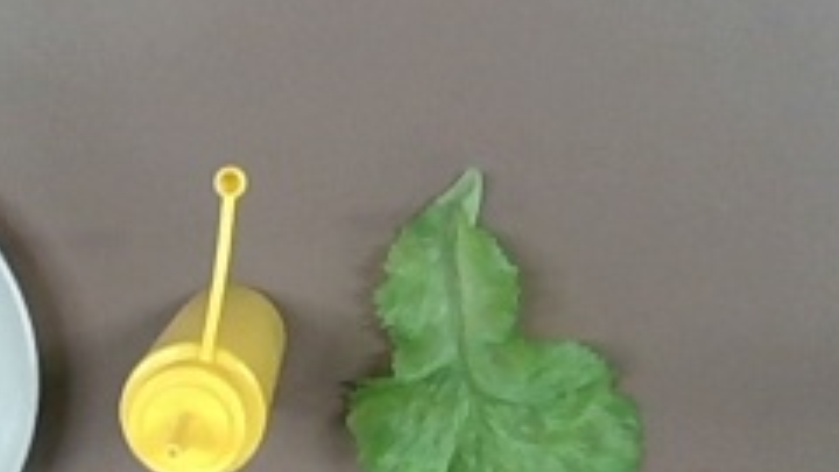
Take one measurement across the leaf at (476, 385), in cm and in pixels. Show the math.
Real size ≈ 9.2 cm
Opposite edges: (363, 463), (545, 339)
Apparent size = √((545 - 363)² + (463 - 339)²) = 220 px
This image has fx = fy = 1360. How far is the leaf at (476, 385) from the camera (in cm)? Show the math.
Depth = focal length × real size / apparent size = 1360 × 9.2 / 220 = 56.9 cm
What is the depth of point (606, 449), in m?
0.575
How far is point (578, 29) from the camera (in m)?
0.557
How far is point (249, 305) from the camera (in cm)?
54.0
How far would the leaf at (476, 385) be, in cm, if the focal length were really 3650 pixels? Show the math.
Depth = focal length × real size / apparent size = 3650 × 9.2 / 220 = 152.6 cm
